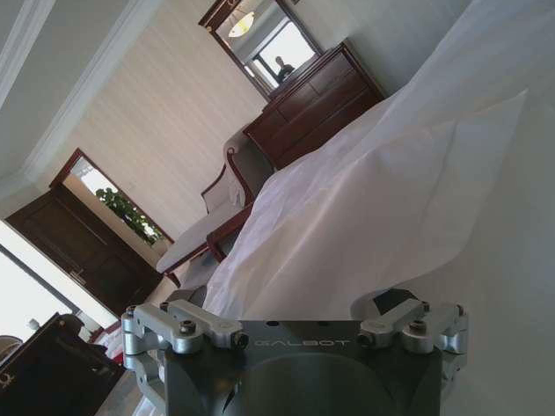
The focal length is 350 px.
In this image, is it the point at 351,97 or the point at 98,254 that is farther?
the point at 98,254

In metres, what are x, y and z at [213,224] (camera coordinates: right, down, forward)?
(-0.665, 0.173, 3.569)

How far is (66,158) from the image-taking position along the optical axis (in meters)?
4.41

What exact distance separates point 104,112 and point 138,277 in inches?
92.99

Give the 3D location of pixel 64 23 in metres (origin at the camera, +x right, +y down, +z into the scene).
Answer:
(-1.718, -1.493, 2.751)

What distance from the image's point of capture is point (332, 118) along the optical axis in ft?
9.63

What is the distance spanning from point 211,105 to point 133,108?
0.95 metres

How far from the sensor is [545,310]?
0.20 m

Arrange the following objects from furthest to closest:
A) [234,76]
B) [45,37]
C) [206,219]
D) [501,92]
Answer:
1. [206,219]
2. [234,76]
3. [45,37]
4. [501,92]

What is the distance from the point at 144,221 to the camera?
510.2 centimetres

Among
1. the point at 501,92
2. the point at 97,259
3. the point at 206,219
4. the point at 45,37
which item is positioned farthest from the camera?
the point at 97,259

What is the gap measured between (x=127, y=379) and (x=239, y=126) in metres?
2.60

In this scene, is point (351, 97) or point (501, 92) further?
point (351, 97)

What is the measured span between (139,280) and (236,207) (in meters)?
2.48

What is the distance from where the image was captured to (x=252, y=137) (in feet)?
10.46

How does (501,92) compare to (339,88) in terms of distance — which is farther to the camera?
(339,88)

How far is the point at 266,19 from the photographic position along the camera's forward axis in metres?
3.07

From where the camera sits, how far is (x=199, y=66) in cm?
344.6

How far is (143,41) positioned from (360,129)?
3065 millimetres

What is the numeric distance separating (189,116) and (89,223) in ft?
7.58

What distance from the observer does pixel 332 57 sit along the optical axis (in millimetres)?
2704

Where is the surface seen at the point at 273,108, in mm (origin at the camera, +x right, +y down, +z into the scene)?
(-31, -867, 3011)

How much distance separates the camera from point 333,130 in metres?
2.97
